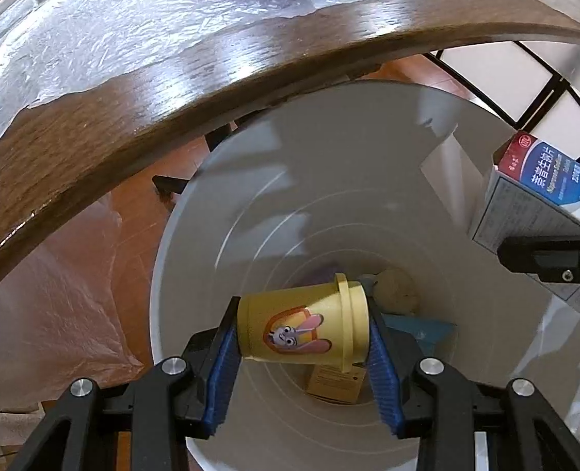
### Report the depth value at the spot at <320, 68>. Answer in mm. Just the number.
83

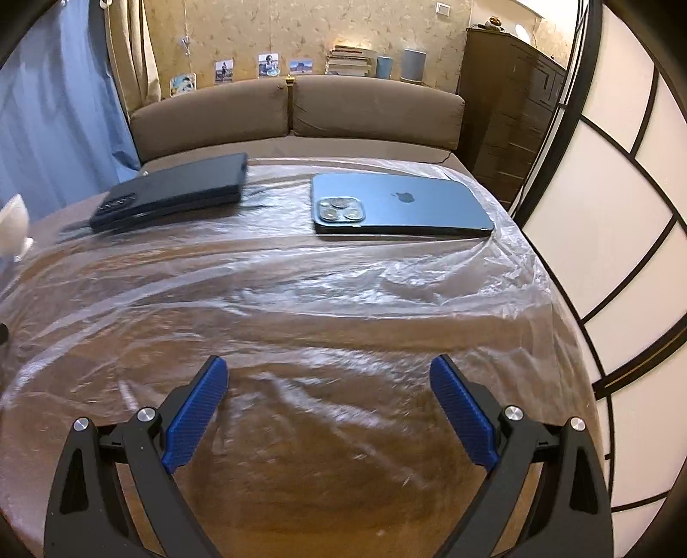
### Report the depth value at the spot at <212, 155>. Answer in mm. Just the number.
1146

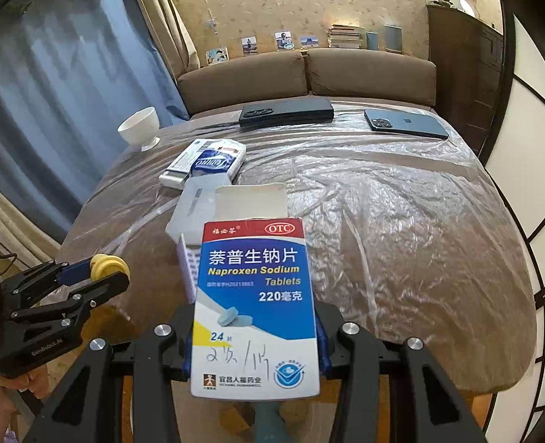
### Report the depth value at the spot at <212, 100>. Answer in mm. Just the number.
1513

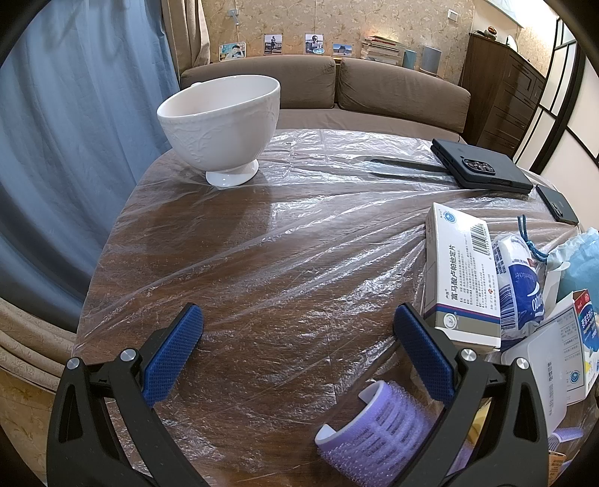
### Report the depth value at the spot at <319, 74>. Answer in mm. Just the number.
1071

